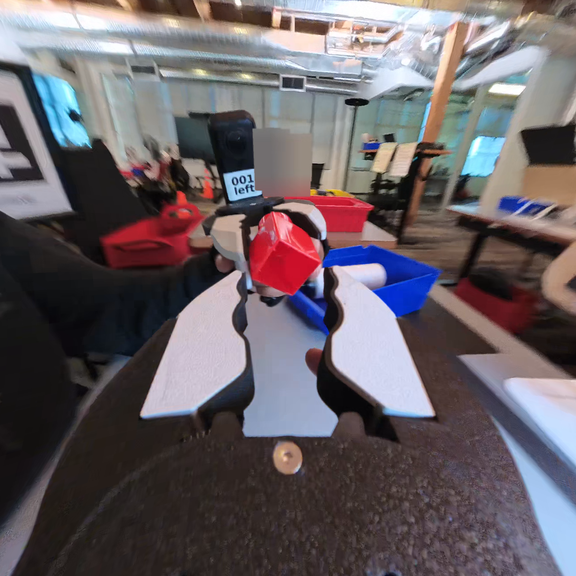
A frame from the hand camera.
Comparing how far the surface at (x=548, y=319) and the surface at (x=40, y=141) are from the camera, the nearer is the surface at (x=40, y=141).
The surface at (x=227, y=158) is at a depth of 0.24 m.
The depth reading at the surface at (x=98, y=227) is 0.90 m.
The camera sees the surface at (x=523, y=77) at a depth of 3.98 m.
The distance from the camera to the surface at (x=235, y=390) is 0.07 m.
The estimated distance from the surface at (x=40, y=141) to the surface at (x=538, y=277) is 3.86 m.
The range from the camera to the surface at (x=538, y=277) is 2.61 m.
